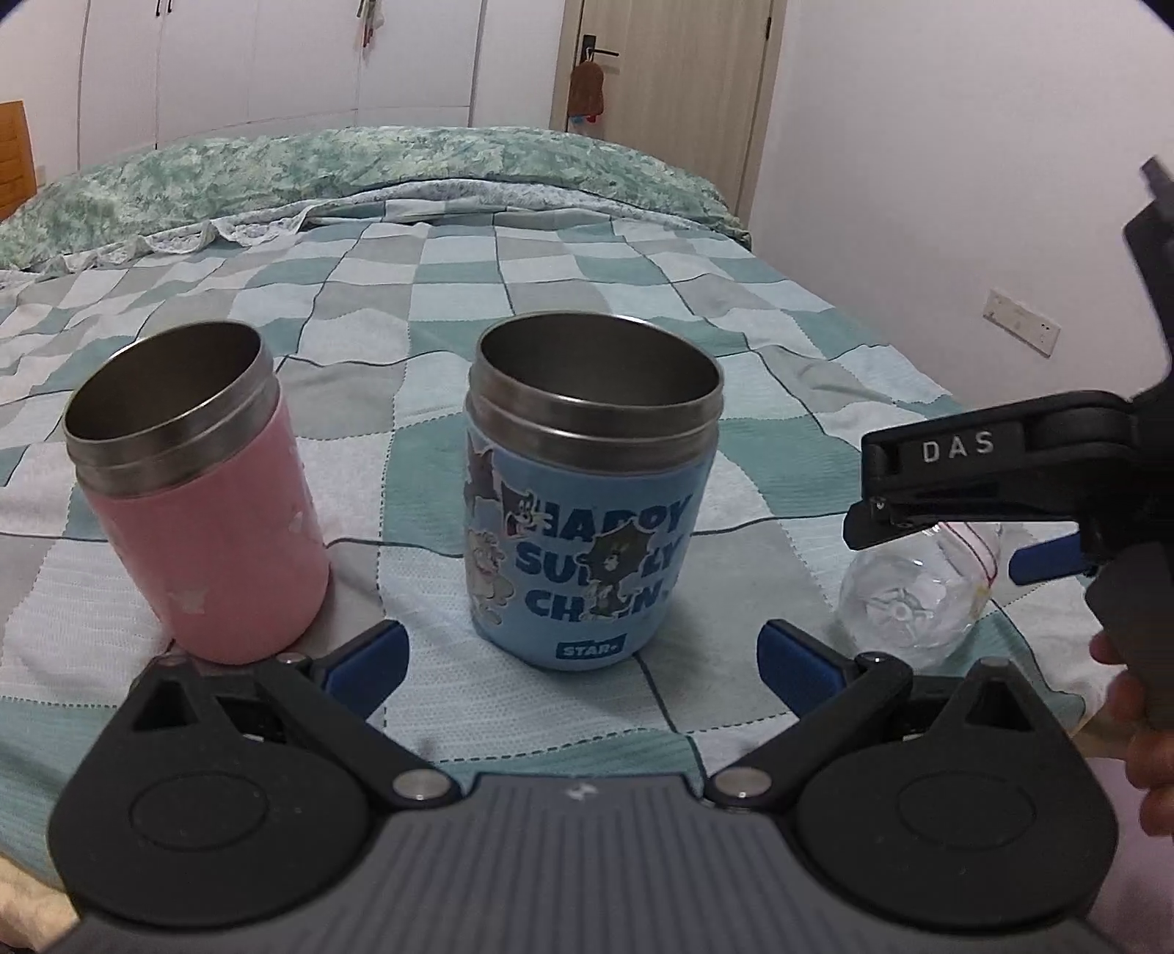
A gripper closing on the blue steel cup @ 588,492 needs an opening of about 70 millimetres.
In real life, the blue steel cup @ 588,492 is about 127 millimetres long.
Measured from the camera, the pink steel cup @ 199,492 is 126 millimetres away.
